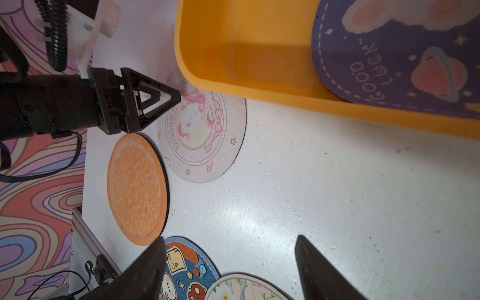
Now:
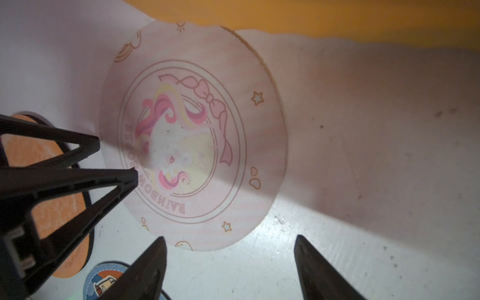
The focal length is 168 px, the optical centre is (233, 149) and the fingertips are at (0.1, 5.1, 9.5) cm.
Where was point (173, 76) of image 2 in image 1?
[212, 94]
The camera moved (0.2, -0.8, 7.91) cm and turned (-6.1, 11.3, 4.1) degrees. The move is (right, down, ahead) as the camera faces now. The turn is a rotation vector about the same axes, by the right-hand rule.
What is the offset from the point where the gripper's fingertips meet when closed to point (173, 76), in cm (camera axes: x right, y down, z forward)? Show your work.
Same point in image 1: (212, 94)
Lens distortion: small
With the camera's turn undone = (212, 94) rotated by (6.1, -11.3, -4.1) degrees = (170, 73)
Parallax in x = 170 - 173 = -3 px, too small to triangulate
Estimated depth: about 13.8 cm
Right of the camera: about -4.9 cm
Down from the camera: about -5.6 cm
Offset = (right, down, depth) - fingertips = (-4.9, -5.6, 13.8) - (0.1, 5.1, 9.5) = (-5.0, -10.7, 4.3) cm
If I closed now, would that point be between the fingertips? no
